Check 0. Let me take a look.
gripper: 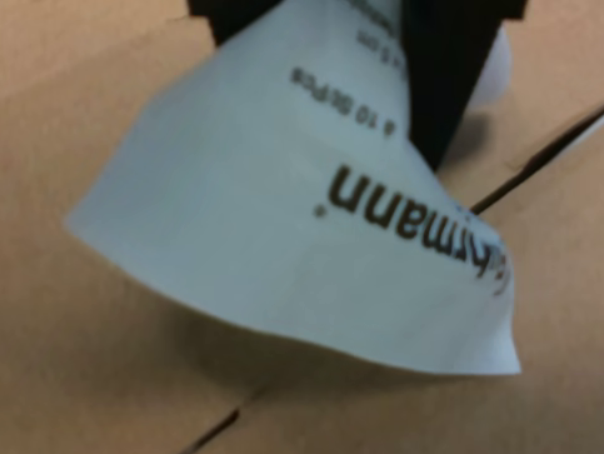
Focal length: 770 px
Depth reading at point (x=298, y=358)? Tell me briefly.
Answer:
About 11.2 cm from the camera.
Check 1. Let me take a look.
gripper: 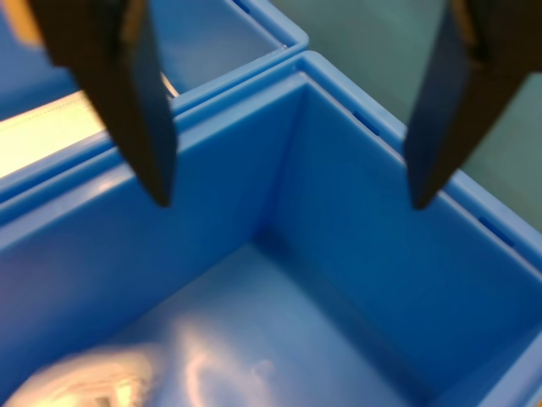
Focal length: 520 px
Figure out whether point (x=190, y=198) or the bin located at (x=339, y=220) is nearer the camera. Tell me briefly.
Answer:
Should be point (x=190, y=198).
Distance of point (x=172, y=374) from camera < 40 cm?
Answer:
yes
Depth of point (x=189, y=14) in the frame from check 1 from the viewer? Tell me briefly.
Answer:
Approximately 27.2 cm.
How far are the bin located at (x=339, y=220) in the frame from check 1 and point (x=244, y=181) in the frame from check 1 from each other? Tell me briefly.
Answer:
Looks like 5.0 cm.
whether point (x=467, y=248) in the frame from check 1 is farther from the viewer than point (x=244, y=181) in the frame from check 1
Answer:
no
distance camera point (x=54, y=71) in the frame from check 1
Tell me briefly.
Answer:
Looks like 32.1 cm.
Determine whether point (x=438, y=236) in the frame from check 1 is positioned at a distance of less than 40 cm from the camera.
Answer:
yes
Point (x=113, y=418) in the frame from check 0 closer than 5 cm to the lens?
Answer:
no
